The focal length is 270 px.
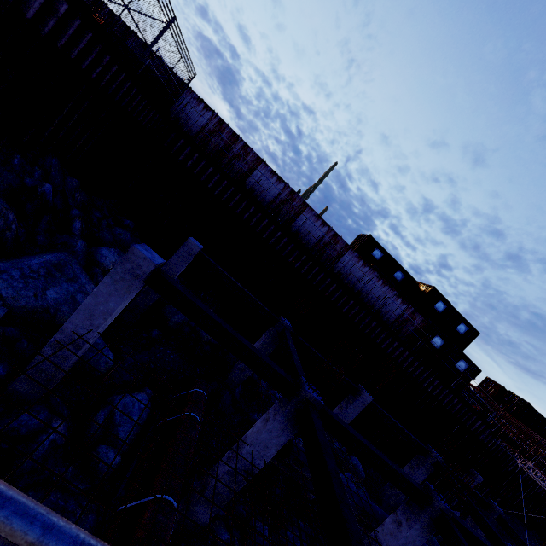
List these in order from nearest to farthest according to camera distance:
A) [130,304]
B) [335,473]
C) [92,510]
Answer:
[335,473] → [92,510] → [130,304]

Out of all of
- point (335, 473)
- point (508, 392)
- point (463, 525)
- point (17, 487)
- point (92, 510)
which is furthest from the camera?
point (508, 392)

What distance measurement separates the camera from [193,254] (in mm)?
10656

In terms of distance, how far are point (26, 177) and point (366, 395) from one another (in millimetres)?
15050

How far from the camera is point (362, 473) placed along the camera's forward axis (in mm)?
13664

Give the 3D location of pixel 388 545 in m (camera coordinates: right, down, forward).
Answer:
(3.15, 7.43, 7.45)

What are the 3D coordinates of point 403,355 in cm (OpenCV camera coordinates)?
(824, 518, 1717)

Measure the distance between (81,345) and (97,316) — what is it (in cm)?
77

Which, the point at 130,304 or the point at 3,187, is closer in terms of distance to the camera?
the point at 3,187

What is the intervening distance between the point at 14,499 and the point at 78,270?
34.8ft

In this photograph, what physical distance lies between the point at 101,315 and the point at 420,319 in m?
19.9

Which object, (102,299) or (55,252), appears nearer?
(102,299)

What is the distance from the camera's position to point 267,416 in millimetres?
6910

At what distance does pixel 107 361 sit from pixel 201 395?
10.7 feet

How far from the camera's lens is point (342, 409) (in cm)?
1240

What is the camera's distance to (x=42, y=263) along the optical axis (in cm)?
814

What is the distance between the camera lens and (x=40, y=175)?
9039 millimetres

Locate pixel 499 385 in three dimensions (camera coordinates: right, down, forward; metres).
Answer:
(27.25, 13.50, 32.84)

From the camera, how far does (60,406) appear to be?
655cm

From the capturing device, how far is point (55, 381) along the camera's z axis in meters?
6.16

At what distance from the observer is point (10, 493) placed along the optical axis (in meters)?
0.57

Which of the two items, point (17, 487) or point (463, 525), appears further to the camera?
point (463, 525)

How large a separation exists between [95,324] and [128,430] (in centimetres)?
358
